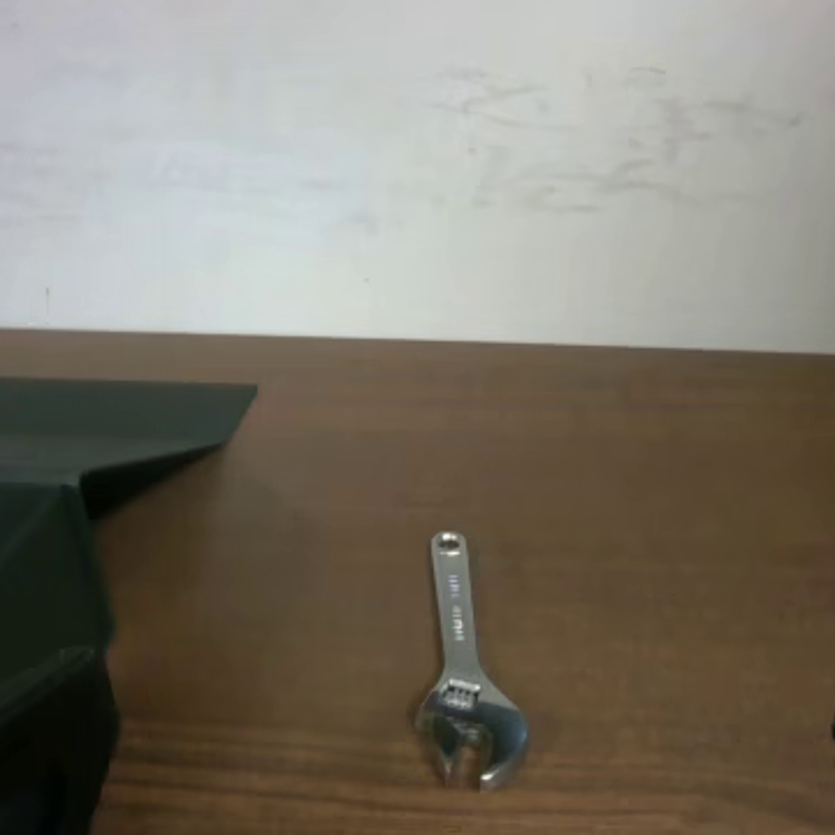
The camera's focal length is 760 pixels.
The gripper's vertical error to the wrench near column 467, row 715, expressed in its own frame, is 156 mm down.
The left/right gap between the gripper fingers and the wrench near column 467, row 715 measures 3 mm left.
